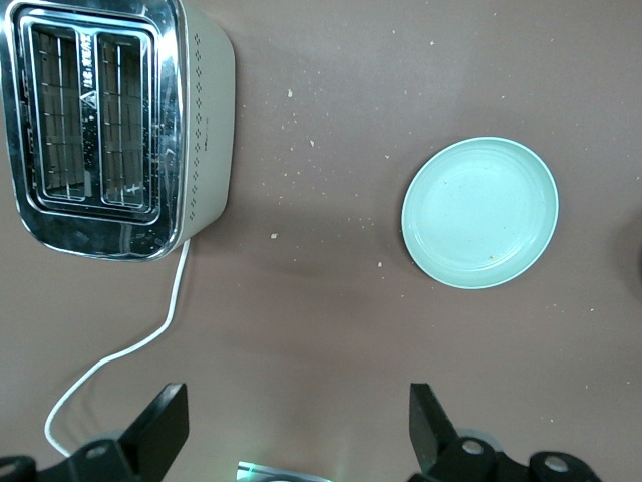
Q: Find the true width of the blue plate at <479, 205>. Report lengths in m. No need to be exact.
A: 0.20 meters
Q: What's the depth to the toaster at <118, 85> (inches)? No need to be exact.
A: 13 inches
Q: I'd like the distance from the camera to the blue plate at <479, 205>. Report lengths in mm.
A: 509 millimeters
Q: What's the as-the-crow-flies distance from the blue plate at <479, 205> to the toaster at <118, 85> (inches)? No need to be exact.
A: 17 inches
